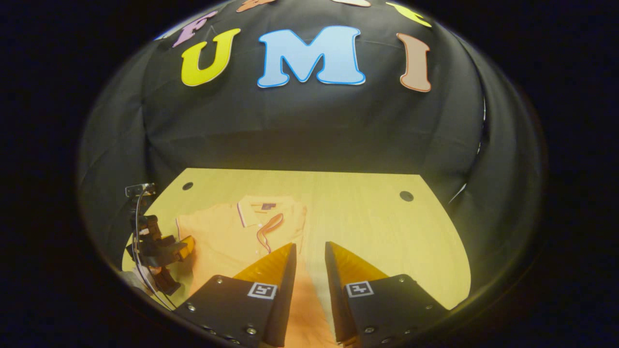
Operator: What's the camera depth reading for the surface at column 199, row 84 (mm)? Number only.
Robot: 445
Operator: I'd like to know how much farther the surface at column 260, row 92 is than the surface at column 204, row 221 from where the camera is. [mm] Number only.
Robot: 73
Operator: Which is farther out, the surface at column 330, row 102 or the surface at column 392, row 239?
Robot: surface at column 330, row 102
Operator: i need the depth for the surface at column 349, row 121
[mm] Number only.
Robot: 521
